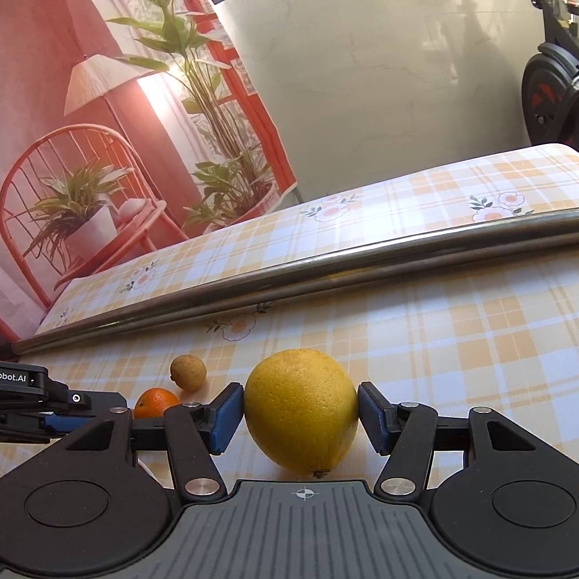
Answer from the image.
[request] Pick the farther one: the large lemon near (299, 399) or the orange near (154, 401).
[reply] The orange
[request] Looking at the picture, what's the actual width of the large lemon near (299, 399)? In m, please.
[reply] 0.044 m
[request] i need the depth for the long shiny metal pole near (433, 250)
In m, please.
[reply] 0.220 m
